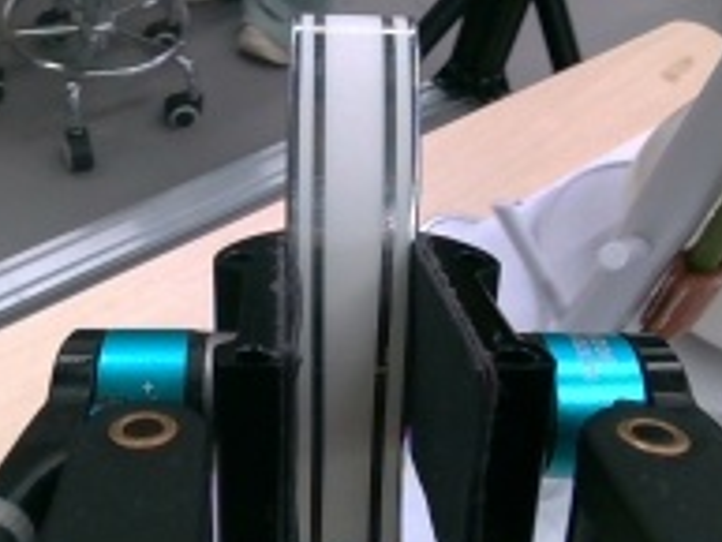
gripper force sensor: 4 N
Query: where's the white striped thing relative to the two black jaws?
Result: It's upright between the two black jaws.
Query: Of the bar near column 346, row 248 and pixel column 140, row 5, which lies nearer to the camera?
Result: the bar near column 346, row 248
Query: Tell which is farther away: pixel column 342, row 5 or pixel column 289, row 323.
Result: pixel column 342, row 5
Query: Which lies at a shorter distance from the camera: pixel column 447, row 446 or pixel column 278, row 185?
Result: pixel column 447, row 446
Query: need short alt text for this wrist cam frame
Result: Black gripper with teal accents around an upright white and clear striped object, with a light wood surface behind it.
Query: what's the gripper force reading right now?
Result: The gripper force sensor reads 4 N.
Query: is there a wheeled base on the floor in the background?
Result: Yes, a chrome base with dark casters is on the floor at the upper left.
